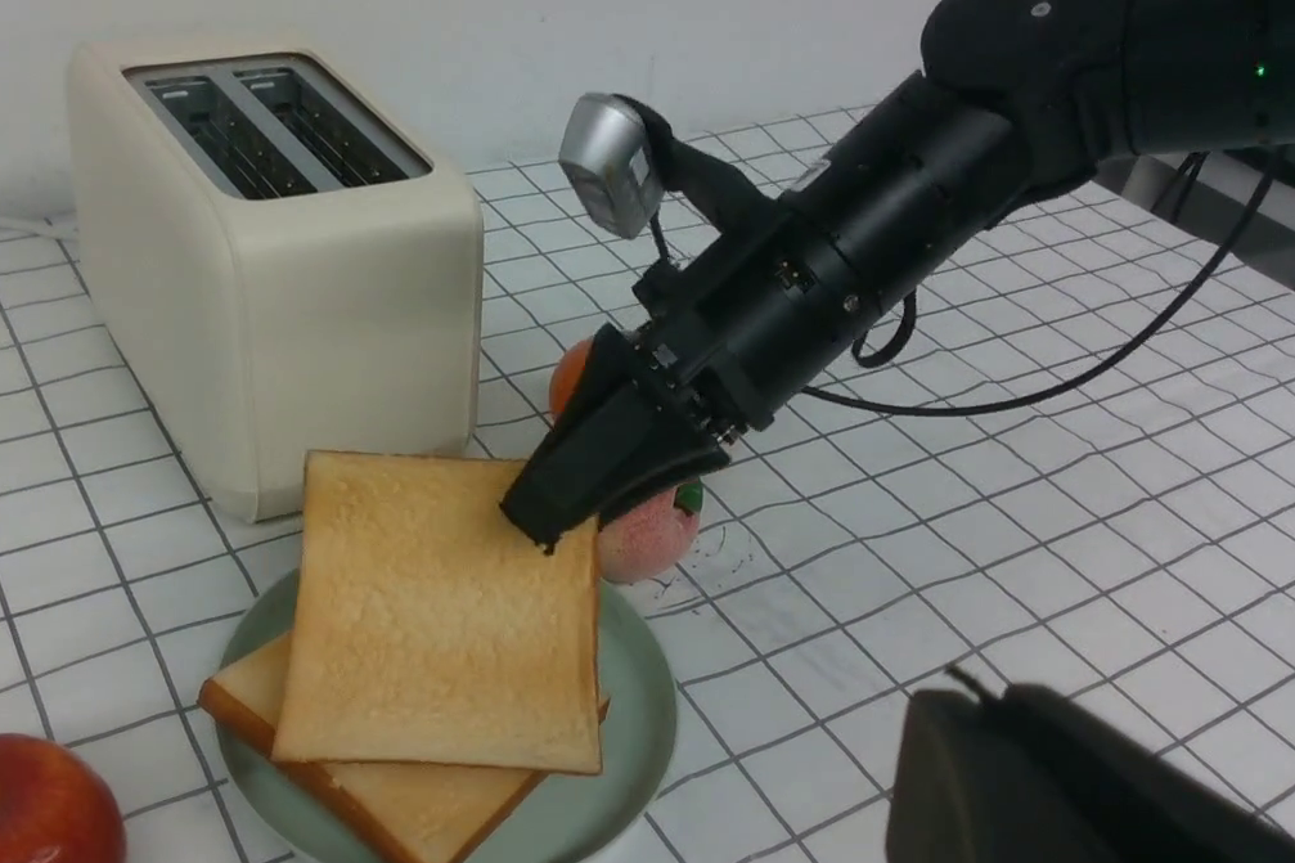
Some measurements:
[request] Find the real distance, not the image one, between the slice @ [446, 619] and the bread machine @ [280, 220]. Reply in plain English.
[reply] Approximately 16.3 centimeters.
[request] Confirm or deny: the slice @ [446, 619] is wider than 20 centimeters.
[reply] no
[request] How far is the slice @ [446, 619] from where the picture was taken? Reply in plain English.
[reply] The camera is 41.8 centimeters from the slice @ [446, 619].
